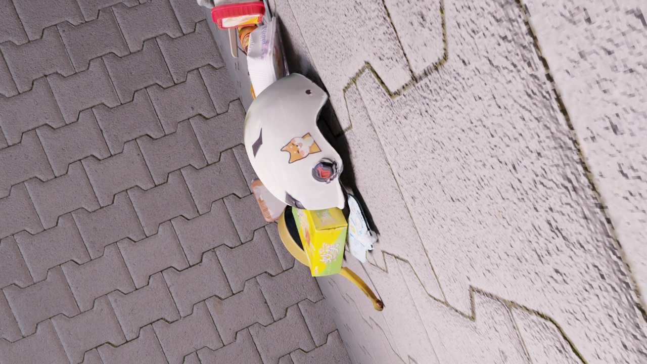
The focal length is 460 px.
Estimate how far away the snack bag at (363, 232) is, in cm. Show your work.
Opposite edges: (357, 200), (358, 260)
Actual span ~ 12.1 cm
Span in pixels = sqrt((358 - 357)**2 + (260 - 200)**2) = 60 px
Distance from the camera = focal length * actual span / span in pixels = 460 * 12.1 / 60 = 92.8 cm
